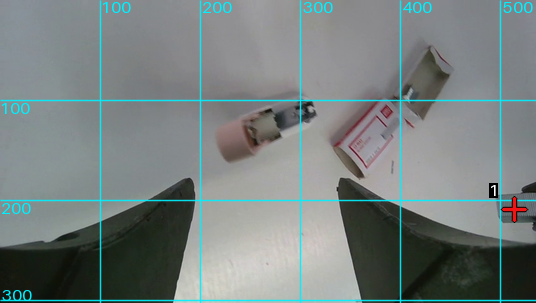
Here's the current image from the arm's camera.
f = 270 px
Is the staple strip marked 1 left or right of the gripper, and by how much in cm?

12.3 to the right

